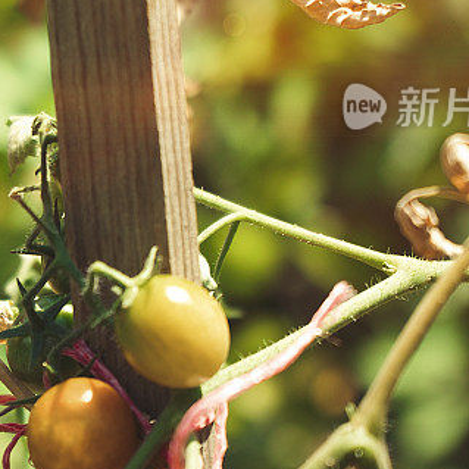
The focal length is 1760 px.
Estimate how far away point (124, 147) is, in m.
0.423
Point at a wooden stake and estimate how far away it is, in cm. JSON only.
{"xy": [111, 13], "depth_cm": 41.8}
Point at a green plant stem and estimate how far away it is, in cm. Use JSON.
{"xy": [446, 290], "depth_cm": 41.4}
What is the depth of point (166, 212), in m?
0.421
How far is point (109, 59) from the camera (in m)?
0.421
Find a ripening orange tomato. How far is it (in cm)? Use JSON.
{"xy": [81, 435], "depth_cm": 41.9}
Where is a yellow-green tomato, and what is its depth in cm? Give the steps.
Location: (174, 333)
Opposite edges: (135, 294), (213, 372)
Span in pixels = √((213 - 135)² + (372 - 294)²) = 110 px
Physical span ≈ 2.5 cm
Depth = focal length × physical span / span in pixels = 1760 × 2.5 / 110 = 40.0 cm
